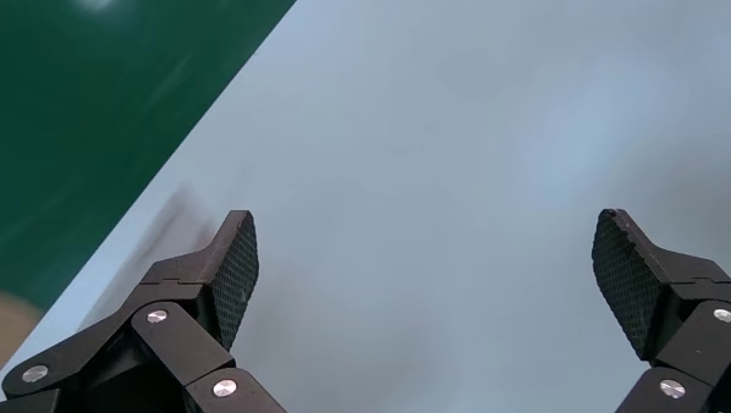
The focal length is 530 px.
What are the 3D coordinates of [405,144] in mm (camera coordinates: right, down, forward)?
(35, -55, 467)

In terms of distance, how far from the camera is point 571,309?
43.3 centimetres

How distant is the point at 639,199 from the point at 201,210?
1.254 feet

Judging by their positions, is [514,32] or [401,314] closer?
[401,314]

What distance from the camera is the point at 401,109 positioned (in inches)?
18.86

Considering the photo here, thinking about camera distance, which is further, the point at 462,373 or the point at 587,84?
the point at 587,84

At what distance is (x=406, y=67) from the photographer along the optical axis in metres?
0.495

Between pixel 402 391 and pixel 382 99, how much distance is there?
0.819ft

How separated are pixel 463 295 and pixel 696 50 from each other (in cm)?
36.6

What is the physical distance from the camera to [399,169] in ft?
1.504

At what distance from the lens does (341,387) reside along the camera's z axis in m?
0.394

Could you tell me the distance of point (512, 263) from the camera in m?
0.441

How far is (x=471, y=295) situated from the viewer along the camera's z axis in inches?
16.85

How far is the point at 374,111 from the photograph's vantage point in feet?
1.560

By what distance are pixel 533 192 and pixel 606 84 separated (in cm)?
14.6

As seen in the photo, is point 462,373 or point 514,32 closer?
point 462,373

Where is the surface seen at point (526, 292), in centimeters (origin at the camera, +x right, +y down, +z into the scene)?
(13.2, 7.1, 43.3)

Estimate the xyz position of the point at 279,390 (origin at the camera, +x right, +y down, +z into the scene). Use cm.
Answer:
(-6.2, 13.3, 38.9)

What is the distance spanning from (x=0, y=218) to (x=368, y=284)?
0.982 feet

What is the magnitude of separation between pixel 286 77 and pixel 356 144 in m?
0.090

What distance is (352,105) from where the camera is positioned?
1.559 ft
